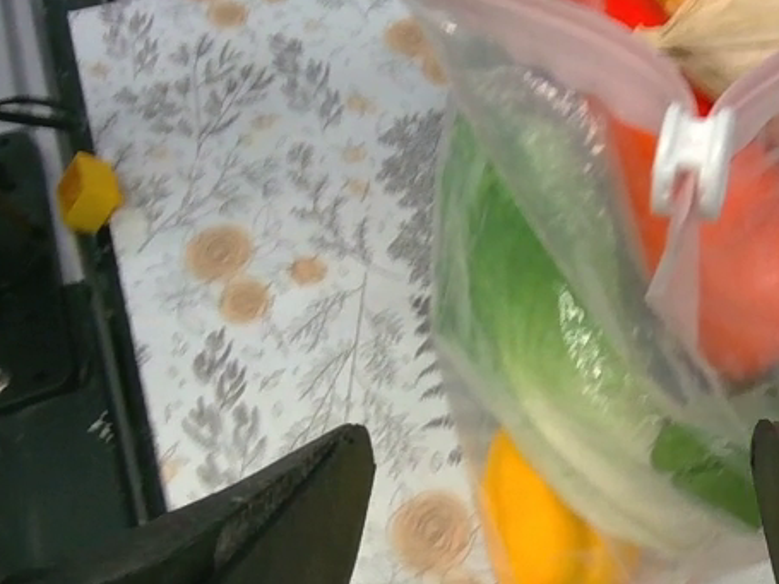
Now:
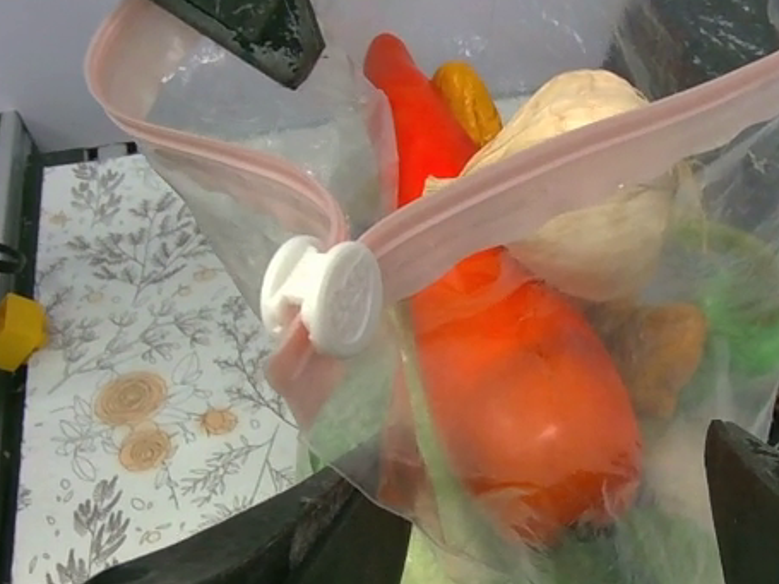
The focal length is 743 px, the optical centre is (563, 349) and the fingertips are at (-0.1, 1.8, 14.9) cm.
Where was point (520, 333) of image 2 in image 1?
[764, 187]
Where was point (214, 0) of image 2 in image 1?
out of view
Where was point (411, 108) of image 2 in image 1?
out of view
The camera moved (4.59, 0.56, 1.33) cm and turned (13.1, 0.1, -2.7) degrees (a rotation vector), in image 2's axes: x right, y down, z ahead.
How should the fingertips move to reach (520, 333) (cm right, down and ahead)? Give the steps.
Match in image 1: (764, 187)
Lens distortion: small
With the camera's turn undone = (764, 187) rotated by (-13.1, -0.1, 2.7) degrees = (762, 369)
Disparity in x = 762 − 520 = 242 px
Pixels from centre = 762 − 563 = 199 px
Depth = (focal length × move right − pixels from centre × move ahead) / disparity = (743 × 4.59 − 199 × 1.33) / 242 = (3410.37 − 264.67) / 242 = 3145.7 / 242 = 13.0 cm
Right of the camera = (x − centre x) × depth / focal length = (520 − 563) × 13.0 / 743 = -0.8 cm
Down from the camera = (y − centre y) × depth / focal length = (333 − 349) × 13.0 / 743 = -0.3 cm
Offset = (right, down, depth) − fingertips = (-0.8, -0.3, 13.0) − (-0.1, 1.8, 14.9) = (-0.7, -2.1, -1.9) cm
If I closed now, would that point be between the fingertips? no
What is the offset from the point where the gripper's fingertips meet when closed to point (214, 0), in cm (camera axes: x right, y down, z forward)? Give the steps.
Match in image 1: out of view, so can't triangulate
Depth ≈ 15.5 cm
Right of the camera ≈ -7.4 cm
Down from the camera ≈ -7.4 cm
Offset = (right, down, depth) − fingertips = (-7.4, -7.4, 15.5) − (-0.1, 1.8, 14.9) = (-7.3, -9.2, 0.6) cm
If I closed now, would that point be between the fingertips? no
